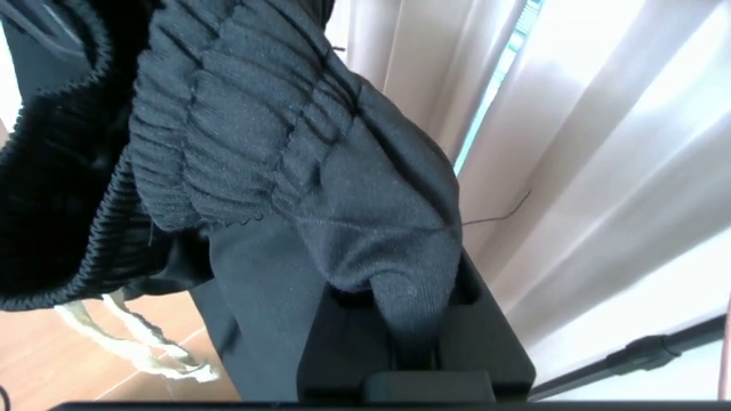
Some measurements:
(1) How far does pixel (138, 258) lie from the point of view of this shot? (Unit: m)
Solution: 0.160 metres
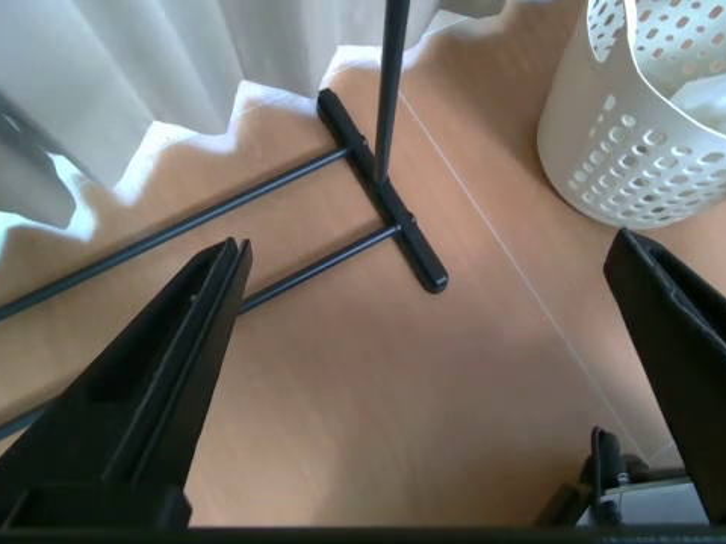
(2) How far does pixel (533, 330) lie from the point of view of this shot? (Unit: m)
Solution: 0.782 metres
